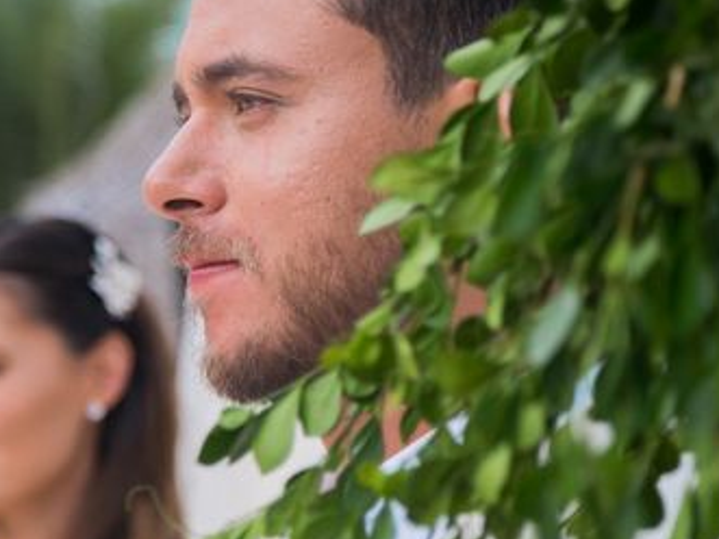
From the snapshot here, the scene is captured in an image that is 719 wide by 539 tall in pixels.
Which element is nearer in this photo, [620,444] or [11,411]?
[620,444]

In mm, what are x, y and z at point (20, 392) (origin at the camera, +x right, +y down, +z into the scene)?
(-688, 249, 4180)

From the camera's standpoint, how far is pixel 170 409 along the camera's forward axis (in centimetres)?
433

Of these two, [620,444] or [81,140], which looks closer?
[620,444]

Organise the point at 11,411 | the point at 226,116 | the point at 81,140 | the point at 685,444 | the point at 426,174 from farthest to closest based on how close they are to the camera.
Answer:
1. the point at 81,140
2. the point at 11,411
3. the point at 226,116
4. the point at 426,174
5. the point at 685,444

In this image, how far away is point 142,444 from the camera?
4.28 metres

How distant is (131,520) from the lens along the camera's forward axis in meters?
4.13

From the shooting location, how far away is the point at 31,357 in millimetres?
4234

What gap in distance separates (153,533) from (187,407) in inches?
34.7

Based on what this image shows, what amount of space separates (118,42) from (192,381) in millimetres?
18506

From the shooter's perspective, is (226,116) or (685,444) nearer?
(685,444)

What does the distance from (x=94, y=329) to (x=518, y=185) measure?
353 cm

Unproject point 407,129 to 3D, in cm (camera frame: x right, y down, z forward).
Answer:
(5, -15, 212)

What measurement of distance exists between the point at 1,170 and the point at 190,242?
21.4m

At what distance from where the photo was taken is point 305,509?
3.57 feet

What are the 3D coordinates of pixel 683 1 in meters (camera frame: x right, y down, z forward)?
(0.14, -0.11, 0.87)

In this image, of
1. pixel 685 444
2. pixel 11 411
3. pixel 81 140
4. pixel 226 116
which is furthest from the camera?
pixel 81 140

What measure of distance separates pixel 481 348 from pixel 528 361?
9 cm

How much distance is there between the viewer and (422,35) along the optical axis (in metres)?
2.19

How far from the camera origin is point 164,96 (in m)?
9.45

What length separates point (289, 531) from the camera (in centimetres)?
111

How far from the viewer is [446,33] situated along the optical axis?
7.29 ft

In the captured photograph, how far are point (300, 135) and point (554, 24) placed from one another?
105 centimetres
